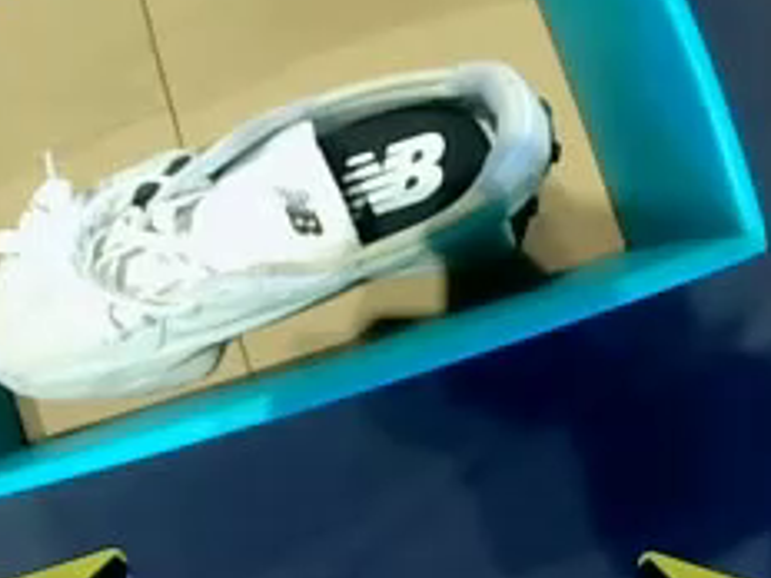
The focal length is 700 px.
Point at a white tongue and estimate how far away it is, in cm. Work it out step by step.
Position in the image: (277, 210)
Edges: (240, 162), (285, 265)
Span in pixels = √((285 - 240)² + (265 - 162)²) = 112 px
True span ≈ 4.5 cm
Depth = focal length × true span / span in pixels = 700 × 4.5 / 112 = 28.1 cm
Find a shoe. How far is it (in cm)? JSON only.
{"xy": [121, 290], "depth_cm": 27.5}
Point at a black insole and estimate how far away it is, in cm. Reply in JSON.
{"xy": [400, 161], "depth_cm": 31.4}
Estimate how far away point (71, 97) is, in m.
0.36
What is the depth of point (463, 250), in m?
0.30
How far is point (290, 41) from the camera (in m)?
0.36
